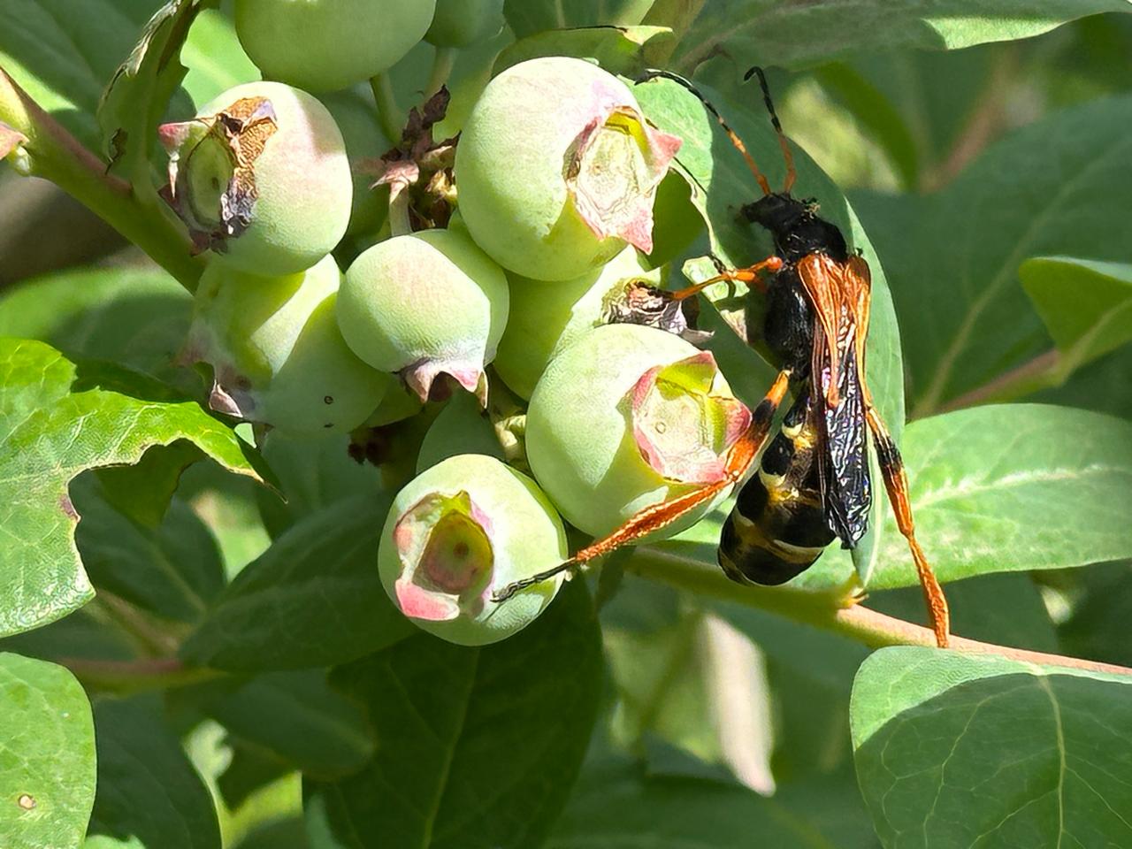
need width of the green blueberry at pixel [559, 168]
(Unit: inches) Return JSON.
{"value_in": 0.5}
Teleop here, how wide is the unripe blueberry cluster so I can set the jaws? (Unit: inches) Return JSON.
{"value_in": 1.0}
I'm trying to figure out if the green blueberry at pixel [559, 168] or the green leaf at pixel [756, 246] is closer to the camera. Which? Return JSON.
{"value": "green blueberry"}
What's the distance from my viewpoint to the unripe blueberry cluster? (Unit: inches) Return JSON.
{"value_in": 4.1}
